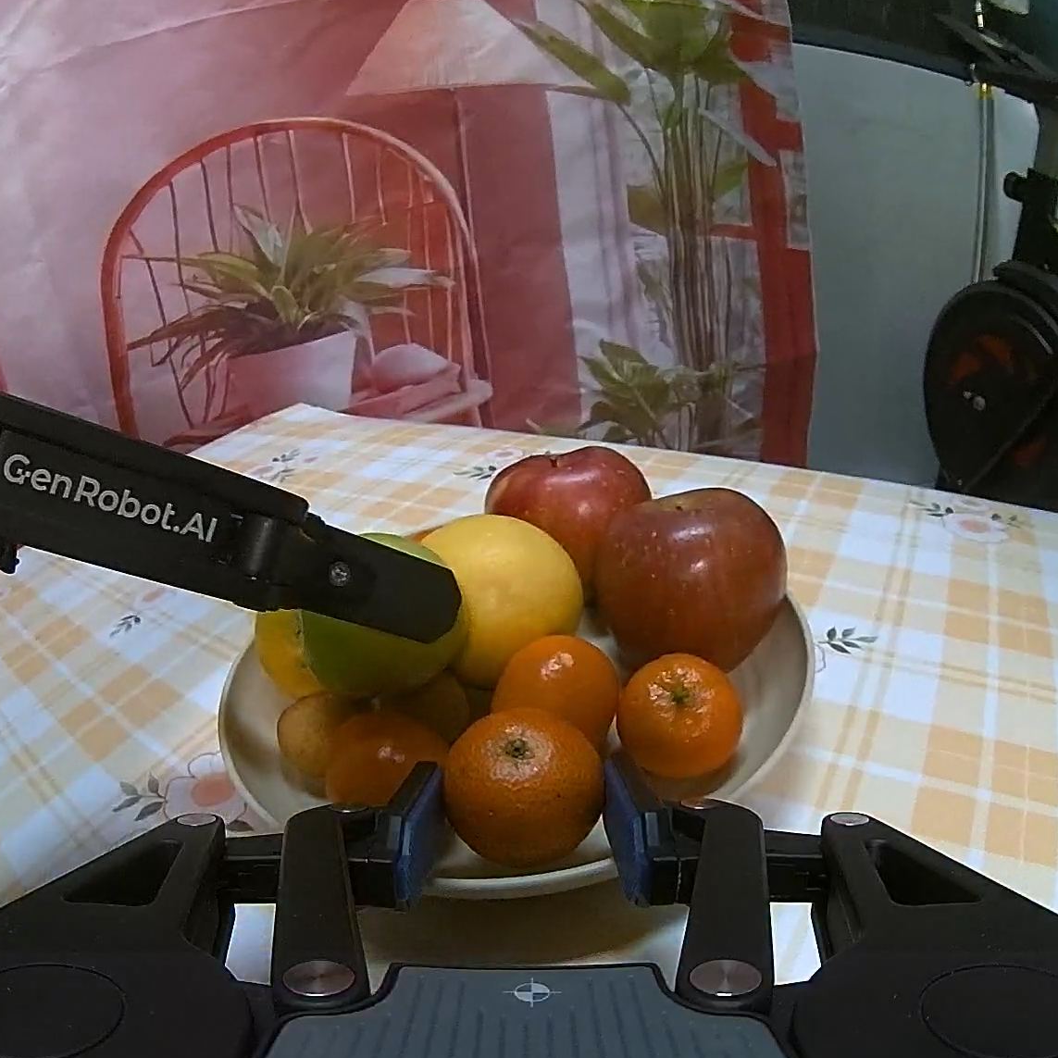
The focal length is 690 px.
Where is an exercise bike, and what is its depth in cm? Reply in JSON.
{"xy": [1026, 349], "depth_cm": 87.7}
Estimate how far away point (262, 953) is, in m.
0.155
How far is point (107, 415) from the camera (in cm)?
62.2
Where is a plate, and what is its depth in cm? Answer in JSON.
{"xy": [774, 678], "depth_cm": 20.4}
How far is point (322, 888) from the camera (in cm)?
7.5
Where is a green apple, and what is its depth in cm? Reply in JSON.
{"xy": [357, 662], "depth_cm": 17.3}
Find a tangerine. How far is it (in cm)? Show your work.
Position in the image: (681, 716)
Opposite edges: (616, 716), (742, 716)
Size in the image = 742 - 616 = 126 px
Real size ≈ 3.5 cm
Depth = focal length * real size / size in the image = 690 * 3.5 / 126 = 19.2 cm
